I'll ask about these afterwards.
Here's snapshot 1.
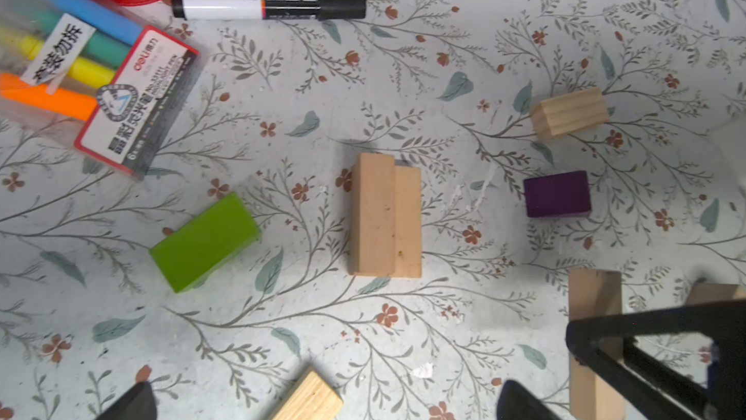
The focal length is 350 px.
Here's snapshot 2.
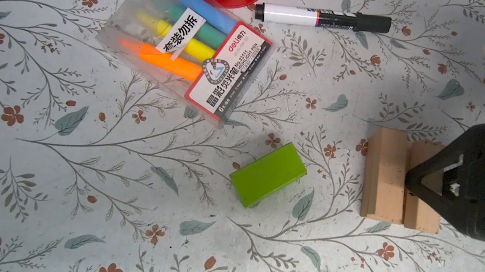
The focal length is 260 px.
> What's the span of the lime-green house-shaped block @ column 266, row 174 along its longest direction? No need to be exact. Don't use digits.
Six centimetres
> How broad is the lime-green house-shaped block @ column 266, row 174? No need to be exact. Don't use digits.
Three centimetres
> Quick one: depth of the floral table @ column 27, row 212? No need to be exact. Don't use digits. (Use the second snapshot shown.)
Twenty-two centimetres
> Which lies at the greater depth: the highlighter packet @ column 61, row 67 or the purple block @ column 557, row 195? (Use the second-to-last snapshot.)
The purple block
